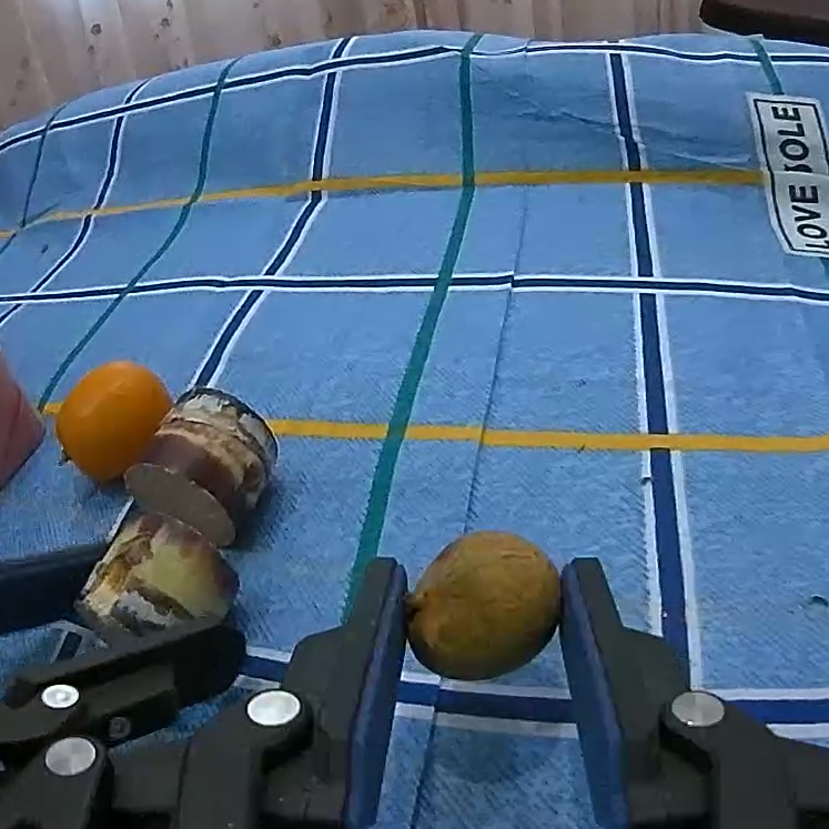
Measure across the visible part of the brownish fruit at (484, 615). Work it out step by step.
Real span ≈ 2.6 cm
Edges: (480, 530), (487, 679)
Span in the image = √((487 − 480)² + (679 − 530)²) = 149 px
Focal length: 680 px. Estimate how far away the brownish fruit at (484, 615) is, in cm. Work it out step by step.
Depth = focal length × real span ÷ span in the image = 680 × 2.6 ÷ 149 = 11.9 cm
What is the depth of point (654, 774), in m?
0.07
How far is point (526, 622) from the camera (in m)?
0.11
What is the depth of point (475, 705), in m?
0.14
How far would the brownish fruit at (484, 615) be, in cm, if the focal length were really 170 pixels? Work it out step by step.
Depth = focal length × real span ÷ span in the image = 170 × 2.6 ÷ 149 = 3.0 cm
